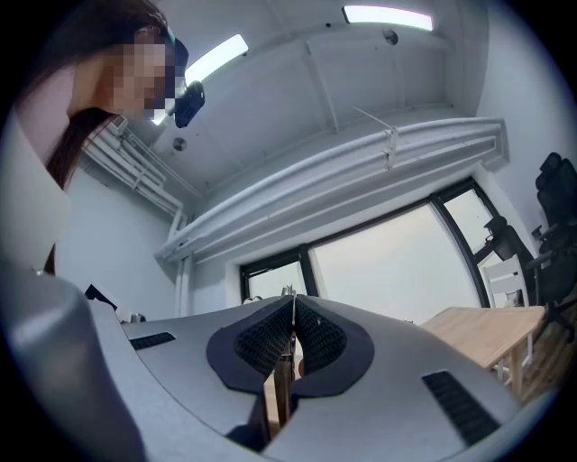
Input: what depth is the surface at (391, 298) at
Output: 103.3 cm.
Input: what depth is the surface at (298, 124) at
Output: 166.5 cm.
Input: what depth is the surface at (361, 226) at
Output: 139.0 cm.
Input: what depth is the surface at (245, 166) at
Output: 208.0 cm.
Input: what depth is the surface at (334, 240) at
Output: 149.0 cm.
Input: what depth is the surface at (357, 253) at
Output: 134.9 cm.
